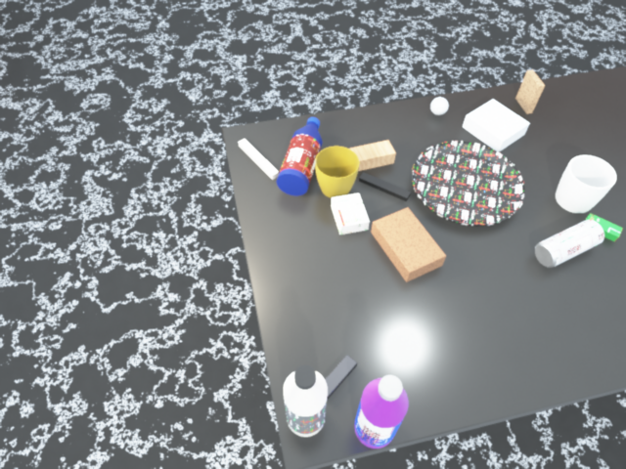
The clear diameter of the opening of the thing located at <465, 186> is 9.6 in.
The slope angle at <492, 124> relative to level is 0°.
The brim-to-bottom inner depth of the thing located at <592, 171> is 3.4 in.
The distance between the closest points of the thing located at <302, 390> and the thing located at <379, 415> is 2.0 in.
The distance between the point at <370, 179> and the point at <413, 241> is 8.0 in.
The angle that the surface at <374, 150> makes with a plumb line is 90°.
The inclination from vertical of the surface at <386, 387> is 89°.
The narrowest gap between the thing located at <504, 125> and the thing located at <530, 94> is 2.6 in.
